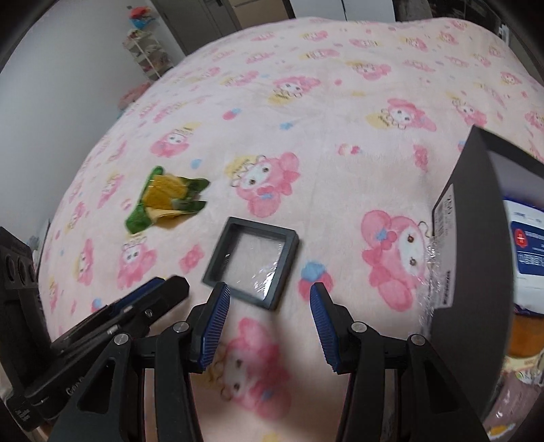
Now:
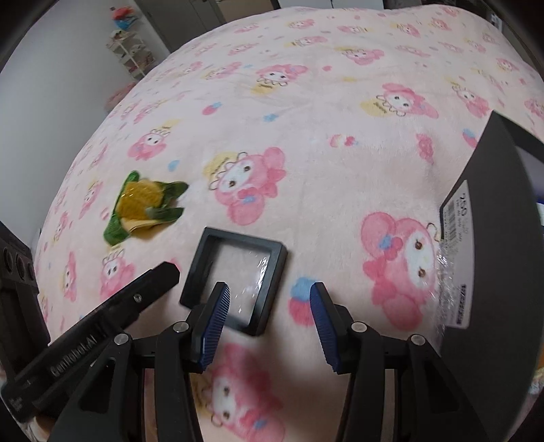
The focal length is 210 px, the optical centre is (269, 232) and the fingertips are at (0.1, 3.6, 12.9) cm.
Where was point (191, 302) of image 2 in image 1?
[213, 280]
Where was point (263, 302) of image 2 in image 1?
[277, 281]
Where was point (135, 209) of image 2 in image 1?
[162, 199]
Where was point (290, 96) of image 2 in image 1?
[304, 107]
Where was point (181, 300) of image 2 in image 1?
[204, 280]
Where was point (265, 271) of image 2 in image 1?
[280, 255]
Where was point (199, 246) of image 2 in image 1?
[222, 232]
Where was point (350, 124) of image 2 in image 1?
[356, 135]
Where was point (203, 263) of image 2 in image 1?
[224, 248]
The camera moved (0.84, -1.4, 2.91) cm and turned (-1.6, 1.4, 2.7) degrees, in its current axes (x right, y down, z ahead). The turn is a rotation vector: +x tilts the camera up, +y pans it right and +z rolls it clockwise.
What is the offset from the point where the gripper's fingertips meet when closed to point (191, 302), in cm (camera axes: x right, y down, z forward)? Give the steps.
Same point in image 1: (213, 280)
Lens distortion: too large to triangulate
Depth: about 15.5 cm
Right of the camera: about -6.3 cm
Down from the camera: about 5.6 cm
From the fingertips = (right, down, depth) - fingertips = (-6.3, 5.6, 15.5) - (0.1, 3.6, 12.9) = (-6.4, 2.0, 2.6) cm
Between the fingers? no
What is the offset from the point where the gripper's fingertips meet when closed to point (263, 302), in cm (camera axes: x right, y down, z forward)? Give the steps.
Same point in image 1: (277, 281)
Lens distortion: too large to triangulate
Depth: about 13.5 cm
Right of the camera: about -0.4 cm
Down from the camera: about 4.7 cm
From the fingertips = (right, down, depth) - fingertips = (-0.4, 4.7, 13.5) - (0.1, 3.6, 12.9) = (-0.5, 1.1, 0.6) cm
Between the fingers? maybe
